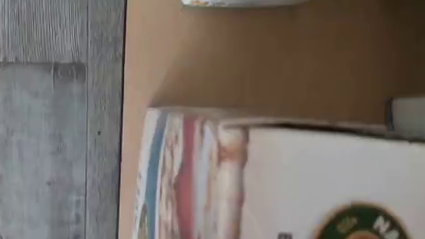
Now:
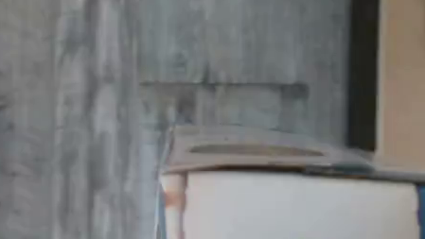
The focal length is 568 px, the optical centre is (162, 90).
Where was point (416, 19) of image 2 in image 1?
out of view
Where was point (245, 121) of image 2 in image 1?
[12, 106]
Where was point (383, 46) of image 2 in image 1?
[127, 7]
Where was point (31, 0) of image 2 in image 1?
out of view
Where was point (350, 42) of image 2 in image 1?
hidden
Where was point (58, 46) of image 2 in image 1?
out of view
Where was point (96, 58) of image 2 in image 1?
out of view
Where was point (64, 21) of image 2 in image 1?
out of view
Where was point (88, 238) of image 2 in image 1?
out of view
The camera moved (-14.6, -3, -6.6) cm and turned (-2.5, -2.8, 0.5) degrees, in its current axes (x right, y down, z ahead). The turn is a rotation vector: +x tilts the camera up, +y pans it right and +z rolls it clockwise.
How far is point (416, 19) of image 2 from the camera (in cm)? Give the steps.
Same point in image 1: out of view, so can't triangulate
Depth ≈ 36.6 cm
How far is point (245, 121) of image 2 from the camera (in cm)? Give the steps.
Same point in image 1: (12, 106)
Lens distortion: small
Corrected for the turn = (12, 106) rotated by (2.5, 2.8, -0.5) degrees = (41, 82)
Disparity in x = 41 - 245 = -204 px
Pixels from centre = 41 - 162 = -121 px
Depth = (focal length × move right - pixels from centre × move ahead) / disparity = (568 × (-14.6) - (-121) × (-6.6)) / (-204) = (-8292.8 - 798.6) / (-204) = -9091.4 / (-204) = 44.6 cm
